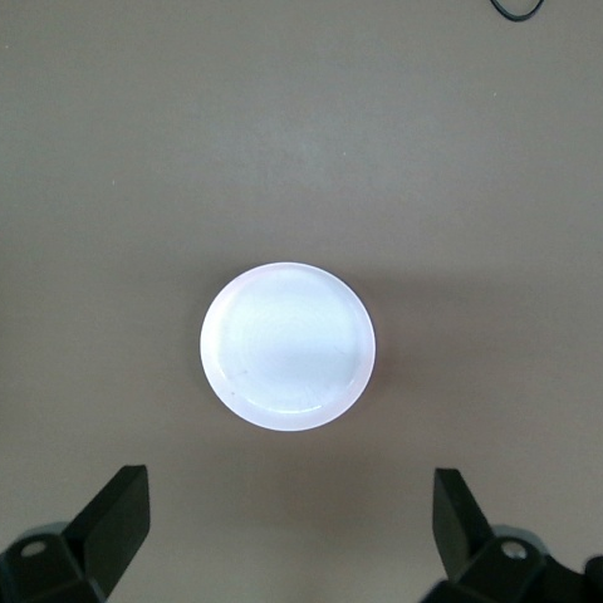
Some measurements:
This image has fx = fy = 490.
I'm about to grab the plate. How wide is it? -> approx. 18.5 cm
